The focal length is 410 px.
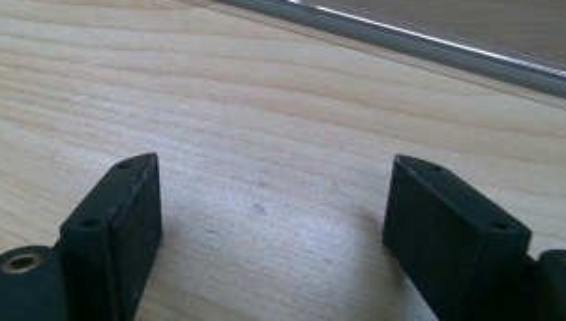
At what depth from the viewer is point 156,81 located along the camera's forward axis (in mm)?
128

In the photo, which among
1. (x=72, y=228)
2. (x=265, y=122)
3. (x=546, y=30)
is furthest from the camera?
(x=546, y=30)

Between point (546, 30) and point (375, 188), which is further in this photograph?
point (546, 30)

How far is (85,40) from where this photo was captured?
13.5 cm

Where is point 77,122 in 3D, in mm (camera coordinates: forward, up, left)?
(117, 11, 62)

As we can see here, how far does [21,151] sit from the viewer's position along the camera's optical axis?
0.364 feet

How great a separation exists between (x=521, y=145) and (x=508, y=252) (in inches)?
2.88

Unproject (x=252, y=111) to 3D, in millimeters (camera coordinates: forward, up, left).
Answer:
(125, 15, 10)

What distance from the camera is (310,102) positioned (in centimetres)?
12.9

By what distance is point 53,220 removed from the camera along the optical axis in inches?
3.99

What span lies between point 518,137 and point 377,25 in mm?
57

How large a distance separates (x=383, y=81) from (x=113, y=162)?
8.7 centimetres

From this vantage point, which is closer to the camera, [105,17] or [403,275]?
[403,275]

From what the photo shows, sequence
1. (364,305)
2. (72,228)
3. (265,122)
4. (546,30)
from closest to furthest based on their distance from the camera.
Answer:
(72,228)
(364,305)
(265,122)
(546,30)

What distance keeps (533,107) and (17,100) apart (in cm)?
16.1

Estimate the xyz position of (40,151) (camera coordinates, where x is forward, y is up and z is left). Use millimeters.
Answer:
(111, 3, 70)

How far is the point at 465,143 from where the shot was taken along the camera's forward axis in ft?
0.411

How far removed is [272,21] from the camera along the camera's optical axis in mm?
146

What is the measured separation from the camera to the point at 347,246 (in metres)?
0.106

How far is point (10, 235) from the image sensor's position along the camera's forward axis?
0.322 feet

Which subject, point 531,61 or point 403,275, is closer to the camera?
point 403,275

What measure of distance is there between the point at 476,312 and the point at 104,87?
0.378ft

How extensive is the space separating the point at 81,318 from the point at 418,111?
109 mm
